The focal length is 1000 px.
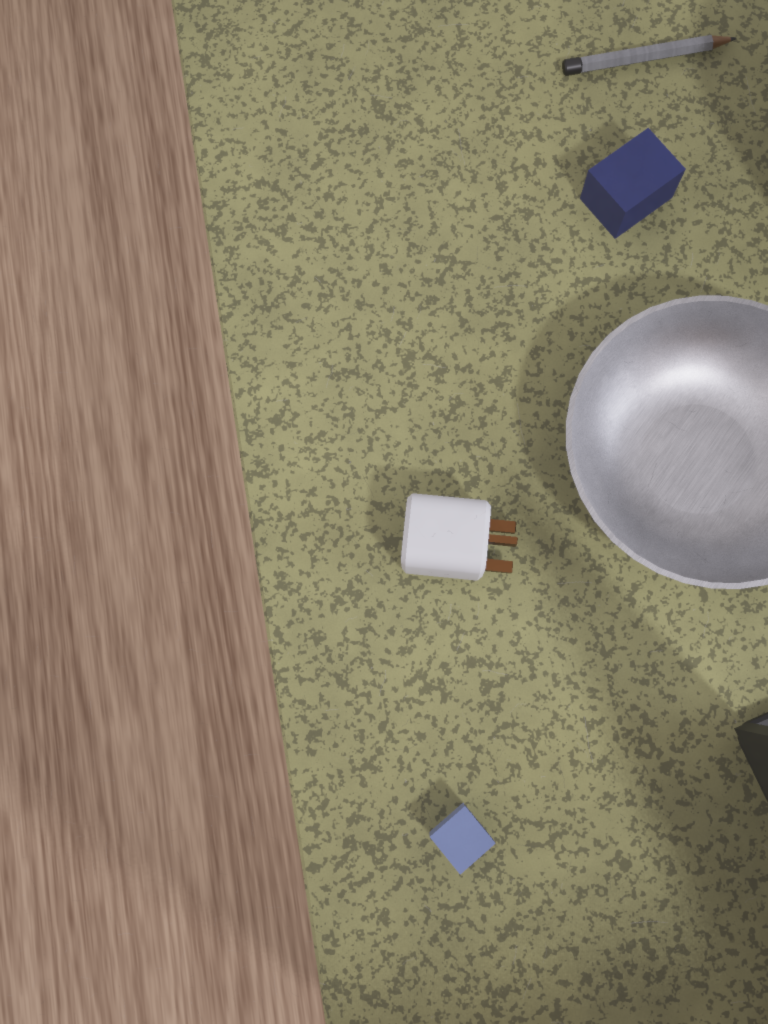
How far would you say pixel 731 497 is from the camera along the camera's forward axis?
553mm

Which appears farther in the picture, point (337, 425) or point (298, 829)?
point (337, 425)

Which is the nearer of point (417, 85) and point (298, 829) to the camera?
point (298, 829)

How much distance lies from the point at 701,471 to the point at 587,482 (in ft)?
0.234

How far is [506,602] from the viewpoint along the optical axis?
550mm

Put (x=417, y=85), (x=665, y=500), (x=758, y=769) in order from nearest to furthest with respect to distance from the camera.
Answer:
(x=758, y=769) < (x=665, y=500) < (x=417, y=85)

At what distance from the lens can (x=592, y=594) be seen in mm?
549

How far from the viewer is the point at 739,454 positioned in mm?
558

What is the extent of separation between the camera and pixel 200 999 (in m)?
1.313

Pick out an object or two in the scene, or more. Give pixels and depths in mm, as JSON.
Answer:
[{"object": "bowl", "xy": [679, 440], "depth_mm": 561}, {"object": "charger", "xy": [452, 537], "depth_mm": 516}]

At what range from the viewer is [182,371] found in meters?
1.494

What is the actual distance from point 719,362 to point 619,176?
11.9 centimetres

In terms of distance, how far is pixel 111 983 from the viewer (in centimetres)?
132.1

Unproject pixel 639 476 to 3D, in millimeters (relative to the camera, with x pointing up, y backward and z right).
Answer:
(20, -557, 142)

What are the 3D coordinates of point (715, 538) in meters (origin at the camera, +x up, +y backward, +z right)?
(-0.014, -0.545, 0.181)

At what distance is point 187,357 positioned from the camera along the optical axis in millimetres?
1498

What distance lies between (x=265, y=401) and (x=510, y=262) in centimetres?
16.6

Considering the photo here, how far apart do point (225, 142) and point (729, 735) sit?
1.484ft
